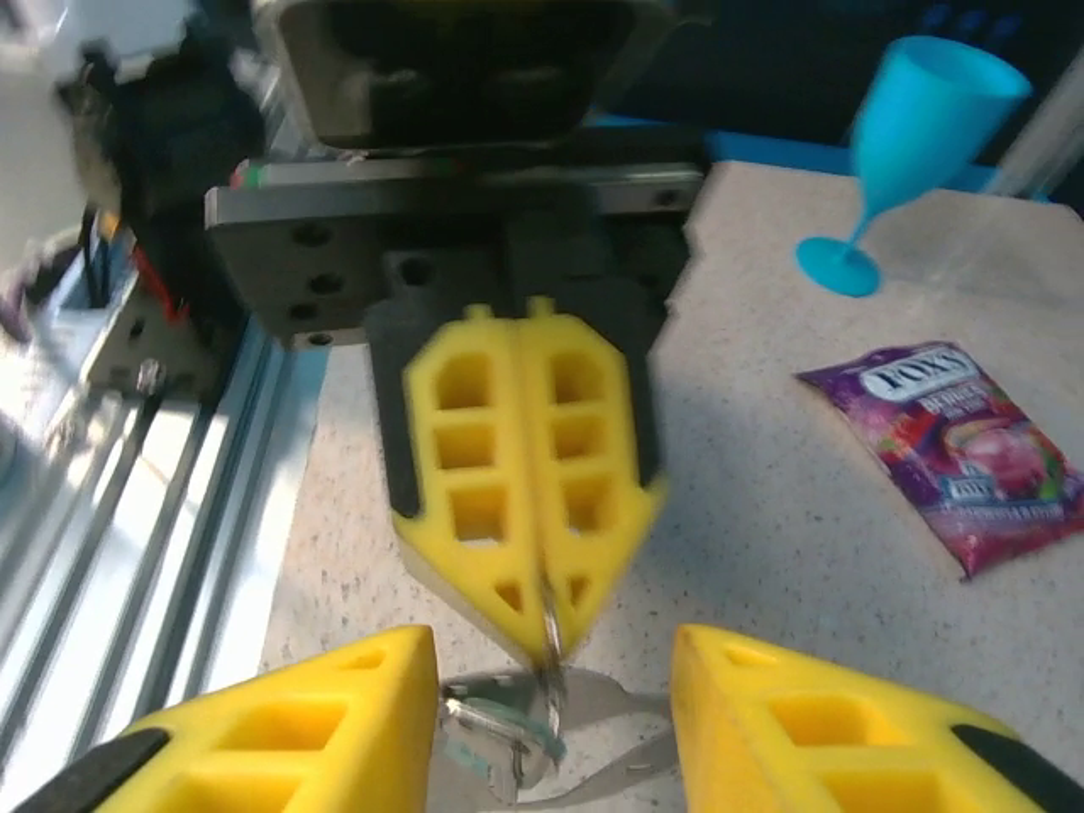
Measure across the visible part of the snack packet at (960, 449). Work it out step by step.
Real size ≈ 16.1 cm
Endpoints: (876, 351), (1043, 546)
Apparent size = sqrt((1043 - 876)^2 + (546 - 351)^2) = 257 px
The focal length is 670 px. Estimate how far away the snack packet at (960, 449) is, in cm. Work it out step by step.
Distance from the camera = focal length * real size / apparent size = 670 * 16.1 / 257 = 42.0 cm
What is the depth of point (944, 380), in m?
0.44
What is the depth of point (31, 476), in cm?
32.9
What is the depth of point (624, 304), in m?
0.13
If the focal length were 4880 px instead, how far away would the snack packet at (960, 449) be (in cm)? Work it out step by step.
Distance from the camera = focal length * real size / apparent size = 4880 * 16.1 / 257 = 305.7 cm
